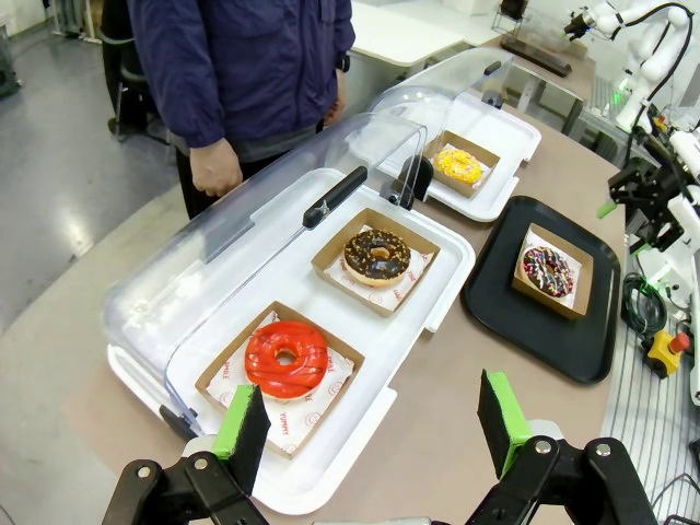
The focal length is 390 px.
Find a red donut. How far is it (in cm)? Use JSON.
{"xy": [282, 382], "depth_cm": 40.5}
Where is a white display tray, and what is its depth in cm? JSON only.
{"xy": [295, 486], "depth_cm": 36.6}
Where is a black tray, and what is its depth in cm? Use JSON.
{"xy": [576, 347], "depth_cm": 52.5}
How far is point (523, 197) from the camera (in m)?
0.698
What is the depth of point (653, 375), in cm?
64.8
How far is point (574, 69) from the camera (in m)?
1.505
